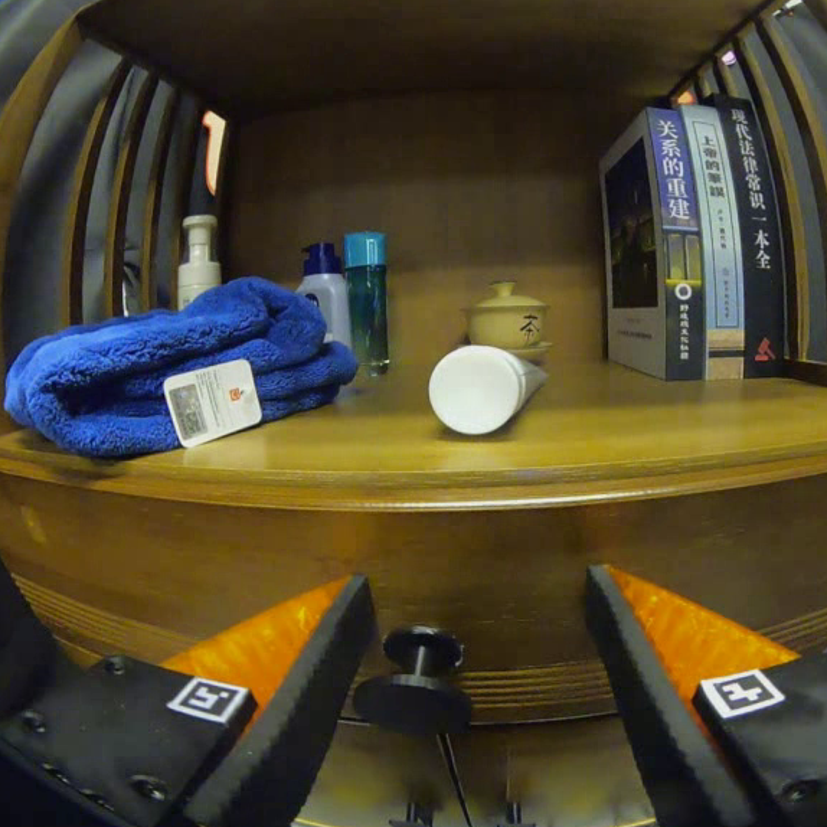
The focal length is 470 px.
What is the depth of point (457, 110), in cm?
47.4
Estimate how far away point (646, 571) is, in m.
0.148
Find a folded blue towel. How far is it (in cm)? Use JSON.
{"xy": [162, 366], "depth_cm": 18.2}
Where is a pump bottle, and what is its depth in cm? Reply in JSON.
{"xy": [199, 261], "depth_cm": 39.5}
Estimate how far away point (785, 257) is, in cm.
31.1
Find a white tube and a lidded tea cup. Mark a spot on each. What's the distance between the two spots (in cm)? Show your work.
White tube: pixel (484, 389), depth ≈ 19.6 cm
Lidded tea cup: pixel (507, 319), depth ≈ 43.1 cm
Offset across the image ≈ 8.1 cm
Depth offset = 43.1 − 19.6 = 23.5 cm
Total distance = √(offset across the image² + depth offset²) = √(8.1² + 23.5²) = 24.9 cm
